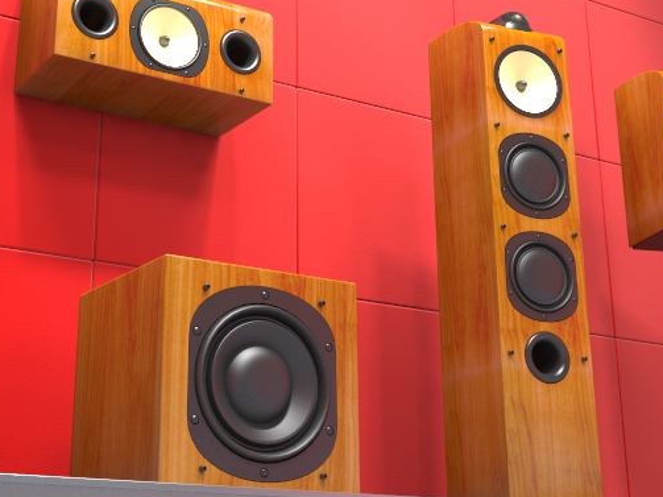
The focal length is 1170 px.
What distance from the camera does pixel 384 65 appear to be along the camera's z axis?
117 inches

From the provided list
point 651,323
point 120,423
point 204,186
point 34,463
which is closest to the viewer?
point 120,423

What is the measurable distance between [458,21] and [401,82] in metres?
0.30

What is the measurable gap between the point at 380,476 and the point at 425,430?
173 millimetres

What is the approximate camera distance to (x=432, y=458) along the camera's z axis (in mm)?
2779

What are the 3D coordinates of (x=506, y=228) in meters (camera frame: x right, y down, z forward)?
(0.34, -0.04, 2.36)

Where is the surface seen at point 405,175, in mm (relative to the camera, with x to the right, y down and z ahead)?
(181, -181, 2927)

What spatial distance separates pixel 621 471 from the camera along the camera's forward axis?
122 inches

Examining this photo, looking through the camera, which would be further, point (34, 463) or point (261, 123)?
point (261, 123)

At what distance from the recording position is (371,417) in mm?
2704

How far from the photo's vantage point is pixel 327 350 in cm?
193

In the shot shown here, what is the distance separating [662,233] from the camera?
8.98ft

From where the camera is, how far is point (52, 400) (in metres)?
2.28

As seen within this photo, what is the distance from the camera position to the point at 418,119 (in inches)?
118

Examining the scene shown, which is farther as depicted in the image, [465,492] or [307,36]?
[307,36]

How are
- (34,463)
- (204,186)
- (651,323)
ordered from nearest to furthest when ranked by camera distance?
(34,463), (204,186), (651,323)

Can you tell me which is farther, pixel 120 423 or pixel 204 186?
pixel 204 186

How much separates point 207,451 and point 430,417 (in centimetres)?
112

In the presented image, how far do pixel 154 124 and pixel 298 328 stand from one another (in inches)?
32.7

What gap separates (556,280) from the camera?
2.37 meters

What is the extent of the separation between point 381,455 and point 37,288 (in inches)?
35.0

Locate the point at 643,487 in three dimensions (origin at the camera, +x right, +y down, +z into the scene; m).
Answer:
(0.80, 0.61, 3.14)

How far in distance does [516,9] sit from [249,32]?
1.10m
